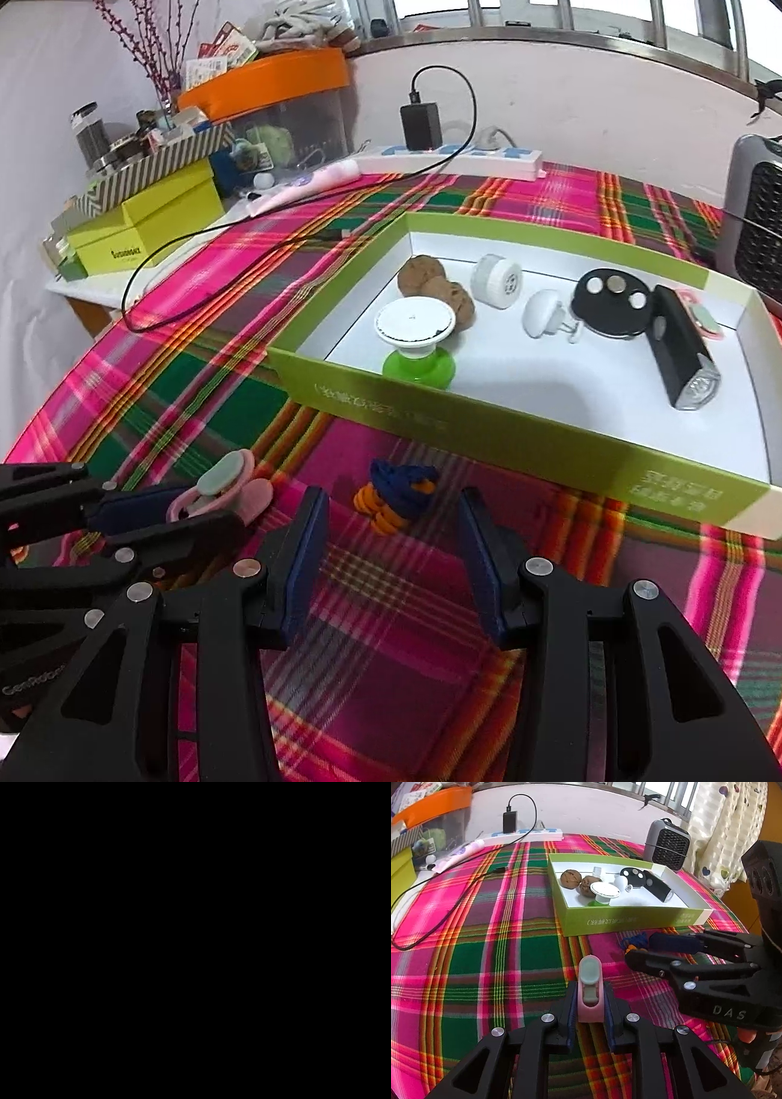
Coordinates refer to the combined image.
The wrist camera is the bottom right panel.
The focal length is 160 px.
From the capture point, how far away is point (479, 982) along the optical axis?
0.115 meters

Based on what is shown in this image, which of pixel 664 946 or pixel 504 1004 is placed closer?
pixel 504 1004

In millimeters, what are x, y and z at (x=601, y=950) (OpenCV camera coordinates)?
(14, 10, 160)

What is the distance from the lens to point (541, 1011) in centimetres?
11.1

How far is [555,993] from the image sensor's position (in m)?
0.123

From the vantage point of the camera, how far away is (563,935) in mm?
164

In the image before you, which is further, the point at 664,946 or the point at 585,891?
the point at 585,891

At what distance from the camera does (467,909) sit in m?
0.168

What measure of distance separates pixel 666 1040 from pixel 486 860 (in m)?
0.385

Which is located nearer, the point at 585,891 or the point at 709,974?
the point at 709,974

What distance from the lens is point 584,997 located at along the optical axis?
0.105m

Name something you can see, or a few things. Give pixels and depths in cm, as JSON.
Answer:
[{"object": "plaid tablecloth", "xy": [482, 965], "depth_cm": 12.6}, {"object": "pink clip", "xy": [590, 990], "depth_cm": 10.9}]

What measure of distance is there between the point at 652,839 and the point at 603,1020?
0.383 metres

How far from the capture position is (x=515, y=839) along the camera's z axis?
35.2 cm

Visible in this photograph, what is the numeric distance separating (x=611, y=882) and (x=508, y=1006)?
0.761ft

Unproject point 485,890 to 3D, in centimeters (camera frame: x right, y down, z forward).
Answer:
(-14.6, -7.2, 19.7)

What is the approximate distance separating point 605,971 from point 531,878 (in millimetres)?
181

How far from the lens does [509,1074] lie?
50 millimetres
